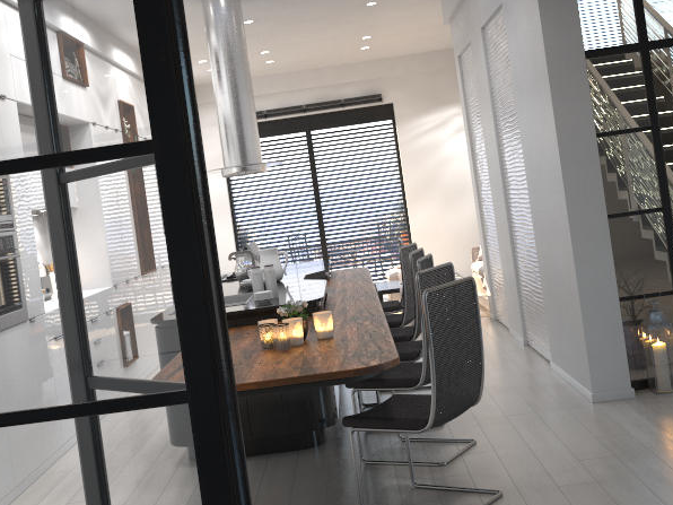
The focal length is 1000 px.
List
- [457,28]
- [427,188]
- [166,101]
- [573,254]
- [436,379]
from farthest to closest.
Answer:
[427,188] > [457,28] > [573,254] > [436,379] > [166,101]

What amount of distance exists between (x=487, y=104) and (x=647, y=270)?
275 centimetres

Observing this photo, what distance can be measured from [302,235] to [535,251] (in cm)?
766

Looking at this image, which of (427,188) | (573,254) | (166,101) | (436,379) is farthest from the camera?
(427,188)

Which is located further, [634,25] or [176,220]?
[634,25]

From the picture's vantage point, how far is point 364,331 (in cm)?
491

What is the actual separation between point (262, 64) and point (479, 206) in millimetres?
4423

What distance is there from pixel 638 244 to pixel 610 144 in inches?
25.8

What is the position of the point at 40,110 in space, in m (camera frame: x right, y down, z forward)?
(-0.61, -0.29, 2.02)

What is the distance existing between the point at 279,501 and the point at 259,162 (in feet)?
13.7

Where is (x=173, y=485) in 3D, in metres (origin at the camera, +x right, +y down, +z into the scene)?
(-0.33, 0.47, 2.06)

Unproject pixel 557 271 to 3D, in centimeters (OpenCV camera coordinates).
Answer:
(147, 12, 676)

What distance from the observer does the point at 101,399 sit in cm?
205

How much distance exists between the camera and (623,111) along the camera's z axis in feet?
20.8

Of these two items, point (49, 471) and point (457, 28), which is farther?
point (457, 28)

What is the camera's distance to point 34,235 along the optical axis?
6.66 feet

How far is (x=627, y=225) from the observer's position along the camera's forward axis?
20.9 ft

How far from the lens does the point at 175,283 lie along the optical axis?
2024 millimetres

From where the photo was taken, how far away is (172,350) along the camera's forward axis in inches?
80.4

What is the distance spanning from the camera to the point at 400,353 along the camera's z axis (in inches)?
243

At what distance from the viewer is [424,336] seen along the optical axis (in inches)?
207

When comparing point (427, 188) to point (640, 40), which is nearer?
point (640, 40)

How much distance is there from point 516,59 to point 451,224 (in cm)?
756
